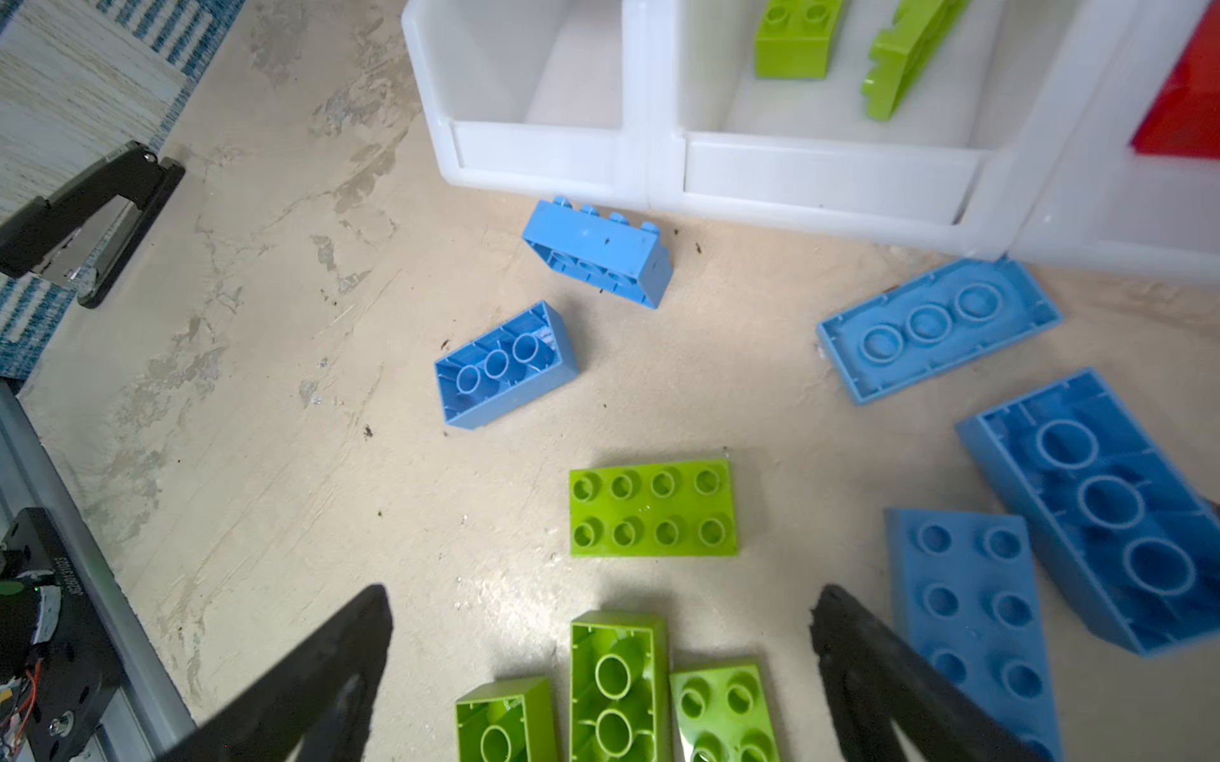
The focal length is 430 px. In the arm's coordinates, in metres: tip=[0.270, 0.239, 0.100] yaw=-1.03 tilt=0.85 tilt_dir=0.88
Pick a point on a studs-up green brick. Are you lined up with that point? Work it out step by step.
Studs-up green brick: pixel (658, 509)
Spot straight below the gripper: (675, 580)
Offset right in the picture: about 0.000 m
Offset up in the picture: about 0.025 m
Picture right, in the arm's axes = (cos(yaw), sin(yaw)) = (cos(-1.03), sin(-1.03)) = (0.515, -0.857)
Picture up, in the arm's axes = (-sin(yaw), cos(yaw)) = (0.857, 0.515)
Move = offset right * picture right + offset up * picture up = 0.000 * (0.515, -0.857) + 0.025 * (0.857, 0.515) = (0.021, 0.013) m
Goal = tip + move = (0.270, 0.239) + (0.021, 0.013) = (0.291, 0.252) m
Distance to move = sqrt(0.021^2 + 0.013^2) = 0.025 m
Lined up (within 0.02 m)? 0.025 >= 0.02, so no
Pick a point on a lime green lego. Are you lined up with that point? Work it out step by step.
Lime green lego: pixel (506, 721)
Spot straight below the gripper: (675, 580)
Offset right in the picture: about -0.064 m
Offset up in the picture: about -0.046 m
Picture right, in the arm's axes = (cos(yaw), sin(yaw)) = (cos(-1.03), sin(-1.03)) = (0.515, -0.857)
Picture up, in the arm's axes = (-sin(yaw), cos(yaw)) = (0.857, 0.515)
Move = offset right * picture right + offset up * picture up = -0.064 * (0.515, -0.857) + (-0.046) * (0.857, 0.515) = (-0.072, 0.031) m
Goal = tip + move = (0.270, 0.239) + (-0.072, 0.031) = (0.198, 0.270) m
Distance to move = sqrt((-0.072)^2 + 0.031^2) = 0.078 m
Lined up (within 0.02 m)? 0.078 >= 0.02, so no
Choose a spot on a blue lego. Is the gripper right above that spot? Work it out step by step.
Blue lego: pixel (976, 305)
Spot straight below the gripper: (675, 580)
Offset right in the picture: about 0.114 m
Offset up in the picture: about 0.087 m
Picture right, in the arm's axes = (cos(yaw), sin(yaw)) = (cos(-1.03), sin(-1.03)) = (0.515, -0.857)
Picture up, in the arm's axes = (-sin(yaw), cos(yaw)) = (0.857, 0.515)
Move = offset right * picture right + offset up * picture up = 0.114 * (0.515, -0.857) + 0.087 * (0.857, 0.515) = (0.133, -0.053) m
Goal = tip + move = (0.270, 0.239) + (0.133, -0.053) = (0.403, 0.186) m
Distance to move = sqrt(0.133^2 + (-0.053)^2) = 0.143 m
Lined up (within 0.02 m)? 0.143 >= 0.02, so no
